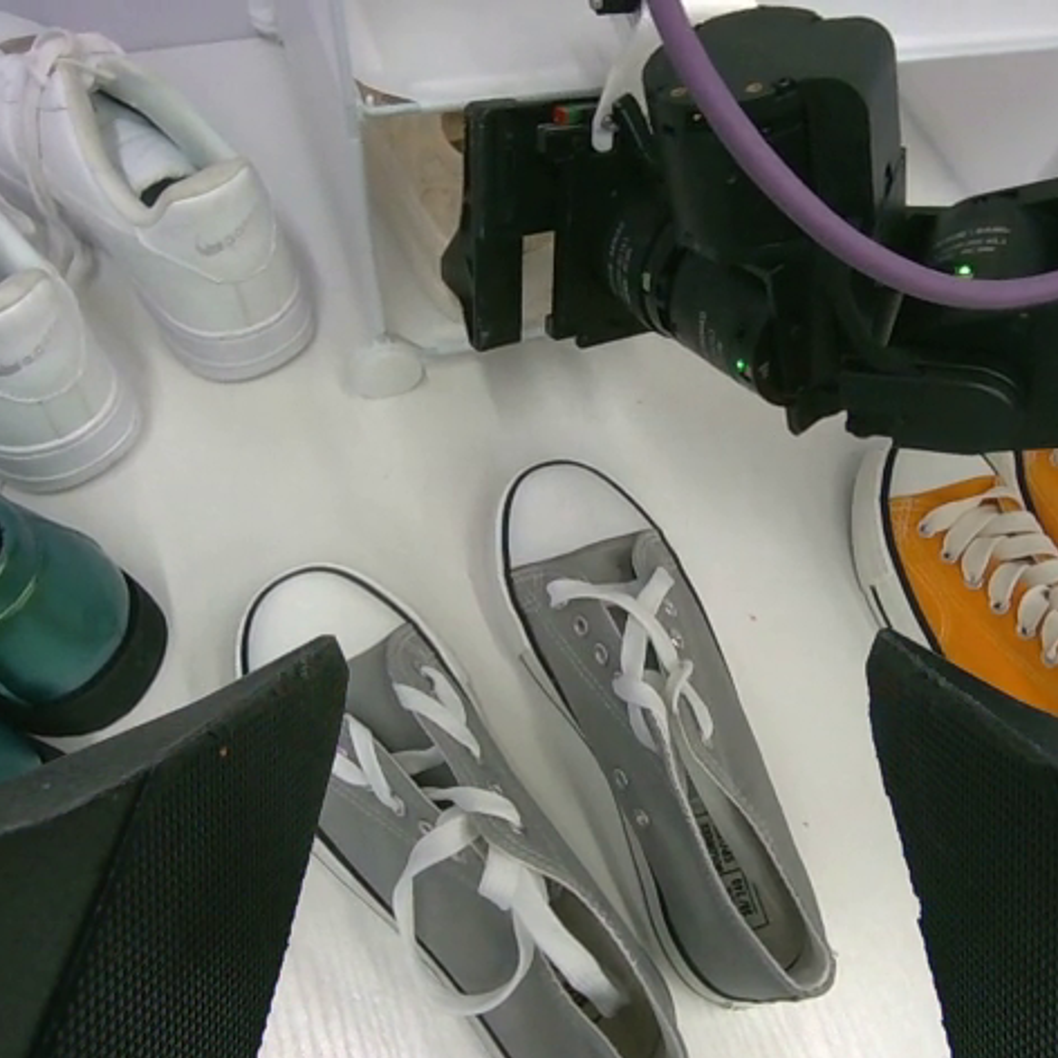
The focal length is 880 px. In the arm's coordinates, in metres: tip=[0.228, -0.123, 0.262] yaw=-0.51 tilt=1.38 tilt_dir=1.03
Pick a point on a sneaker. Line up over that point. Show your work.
Sneaker: pixel (81, 135)
Spot straight below the gripper: (538, 842)
Offset right in the picture ≈ -0.220 m
Offset up in the picture ≈ 0.300 m
Picture right, in the arm's axes = (cos(yaw), sin(yaw)) = (cos(-0.51), sin(-0.51)) = (0.873, -0.488)
Picture up, in the arm's axes = (-sin(yaw), cos(yaw)) = (0.488, 0.873)
Move = offset right · picture right + offset up · picture up = -0.220 · (0.873, -0.488) + 0.300 · (0.488, 0.873) = (-0.046, 0.369) m
Target = tip + move = (0.228, -0.123) + (-0.046, 0.369) = (0.182, 0.246) m
Distance to move = √((-0.046)² + 0.369²) = 0.372 m
Already lined up (within 0.02 m)? 0.372 ≥ 0.02, so no
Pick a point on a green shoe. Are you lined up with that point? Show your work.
Green shoe: pixel (10, 617)
Spot straight below the gripper: (538, 842)
Offset right in the picture ≈ -0.187 m
Offset up in the picture ≈ 0.070 m
Picture right, in the arm's axes = (cos(yaw), sin(yaw)) = (cos(-0.51), sin(-0.51)) = (0.873, -0.488)
Picture up, in the arm's axes = (-sin(yaw), cos(yaw)) = (0.488, 0.873)
Move = offset right · picture right + offset up · picture up = -0.187 · (0.873, -0.488) + 0.070 · (0.488, 0.873) = (-0.129, 0.152) m
Target = tip + move = (0.228, -0.123) + (-0.129, 0.152) = (0.099, 0.029) m
Distance to move = √((-0.129)² + 0.152²) = 0.199 m
Lined up (within 0.02 m)? 0.199 ≥ 0.02, so no
